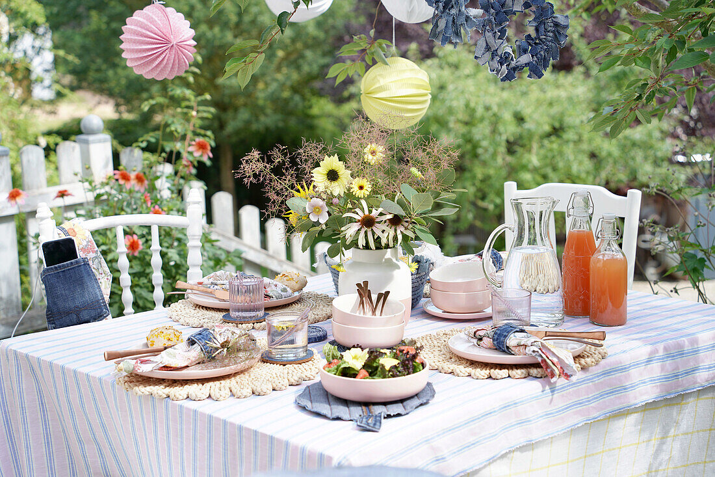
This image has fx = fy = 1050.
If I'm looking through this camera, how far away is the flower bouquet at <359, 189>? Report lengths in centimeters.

221.4 centimeters

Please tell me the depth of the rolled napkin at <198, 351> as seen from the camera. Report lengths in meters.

1.995 meters

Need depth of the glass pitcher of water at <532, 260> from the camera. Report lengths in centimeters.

218.7 centimeters

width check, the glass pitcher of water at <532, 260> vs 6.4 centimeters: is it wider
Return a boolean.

True

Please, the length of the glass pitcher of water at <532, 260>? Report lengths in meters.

0.271 meters

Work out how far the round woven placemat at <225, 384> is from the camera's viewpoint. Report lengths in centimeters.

193.6 centimeters

